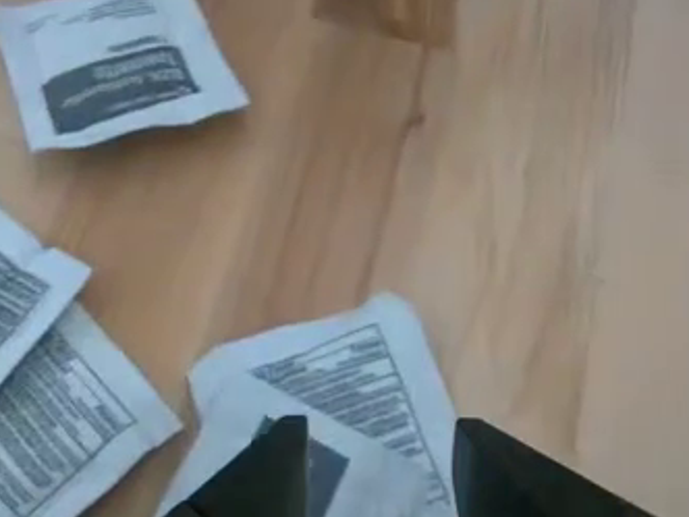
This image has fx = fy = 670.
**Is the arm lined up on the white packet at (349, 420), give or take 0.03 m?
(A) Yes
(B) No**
(A)

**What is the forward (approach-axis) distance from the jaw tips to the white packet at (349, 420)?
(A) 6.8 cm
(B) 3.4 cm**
(B)

